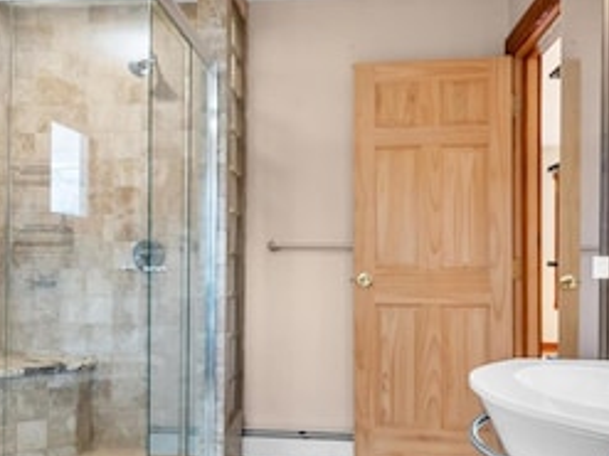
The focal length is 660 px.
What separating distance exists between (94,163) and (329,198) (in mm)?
1219

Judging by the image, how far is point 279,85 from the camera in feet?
11.4

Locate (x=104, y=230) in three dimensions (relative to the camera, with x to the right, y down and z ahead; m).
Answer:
(-0.83, 0.01, 2.70)

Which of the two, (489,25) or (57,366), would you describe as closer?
(57,366)

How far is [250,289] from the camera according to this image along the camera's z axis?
3.44 m

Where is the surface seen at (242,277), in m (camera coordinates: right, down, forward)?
(-0.33, 0.26, 3.39)

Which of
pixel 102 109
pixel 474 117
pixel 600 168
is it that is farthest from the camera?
pixel 474 117

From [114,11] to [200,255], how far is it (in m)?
1.06

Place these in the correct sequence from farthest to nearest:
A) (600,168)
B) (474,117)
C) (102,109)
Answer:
(474,117) > (102,109) > (600,168)

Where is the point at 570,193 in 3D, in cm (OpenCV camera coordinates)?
(84, -11, 214)

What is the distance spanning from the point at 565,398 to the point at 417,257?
177 centimetres

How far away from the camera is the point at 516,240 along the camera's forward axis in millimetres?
3189

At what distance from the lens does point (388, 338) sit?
3209 mm

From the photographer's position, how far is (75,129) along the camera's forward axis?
279 cm

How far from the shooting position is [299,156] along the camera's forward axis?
3.45m

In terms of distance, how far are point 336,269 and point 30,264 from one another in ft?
4.85

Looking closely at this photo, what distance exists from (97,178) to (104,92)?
1.17 ft

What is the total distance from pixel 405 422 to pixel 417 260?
0.78 meters

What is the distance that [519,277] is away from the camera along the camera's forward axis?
3.20 metres

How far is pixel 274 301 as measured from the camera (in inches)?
135

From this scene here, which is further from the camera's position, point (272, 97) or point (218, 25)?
point (272, 97)

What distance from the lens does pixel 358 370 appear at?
3206 millimetres

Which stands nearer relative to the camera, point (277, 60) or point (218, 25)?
point (218, 25)
